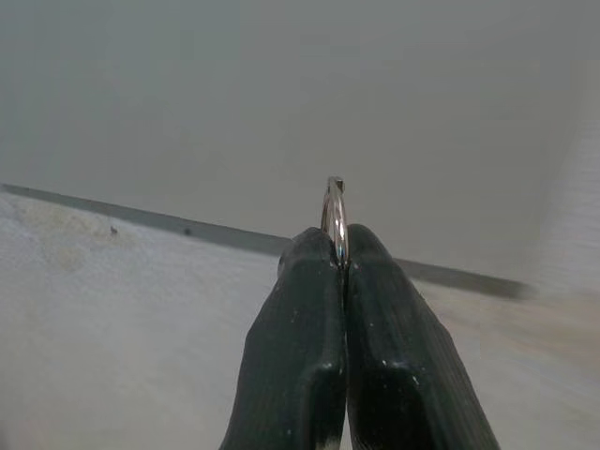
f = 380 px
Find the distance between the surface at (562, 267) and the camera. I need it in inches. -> 5 inches.
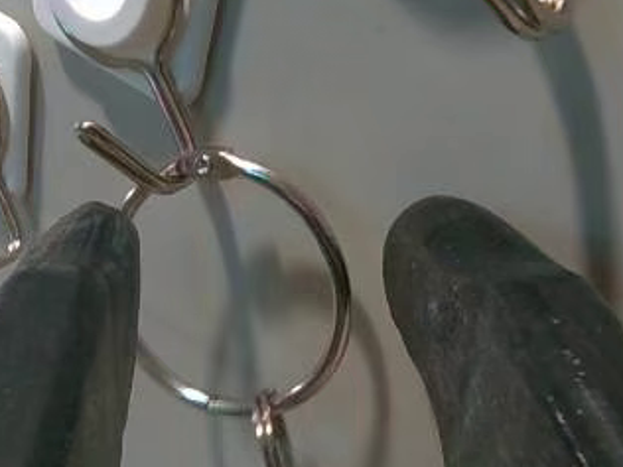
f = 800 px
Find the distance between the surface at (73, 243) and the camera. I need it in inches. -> 3 inches.
